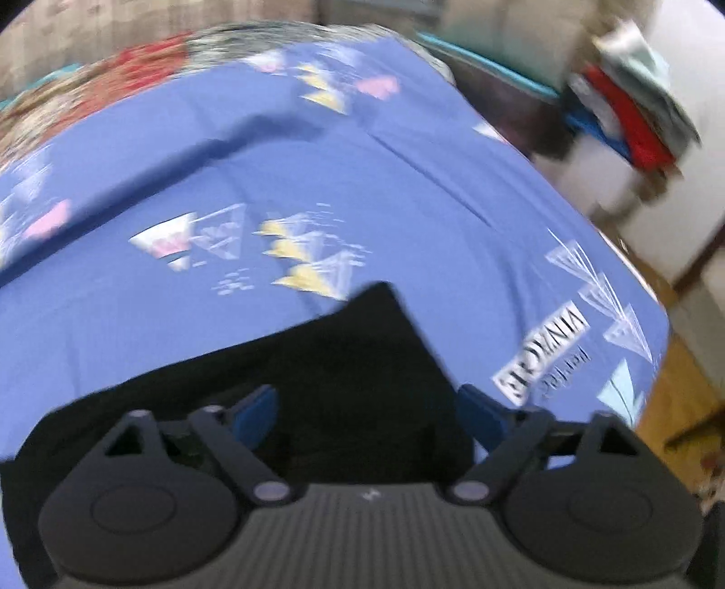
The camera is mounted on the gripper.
**From this vantage point, how far off is the point at (421,321)?**
30 centimeters

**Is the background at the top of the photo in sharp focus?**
No, the background at the top of the photo is blurred.

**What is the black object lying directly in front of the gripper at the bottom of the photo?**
It is a piece of black fabric, possibly a garment.

**Please give distance of the blue bedsheet at pixel (317,181) from the point at pixel (136,68).**
52 centimeters

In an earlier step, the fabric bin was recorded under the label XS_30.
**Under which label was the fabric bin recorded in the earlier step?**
The fabric bin was recorded under the label XS_30.

**So how far away from us is the point at pixel (354,363) in this picture?**
24 centimeters

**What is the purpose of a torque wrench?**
A torque wrench is used to tighten a fastener to a specified torque.

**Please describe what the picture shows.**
A dark gripper is positioned over a piece of black fabric on a blue sheet printed with white, yellow and pink shapes, with a blurred room behind it.

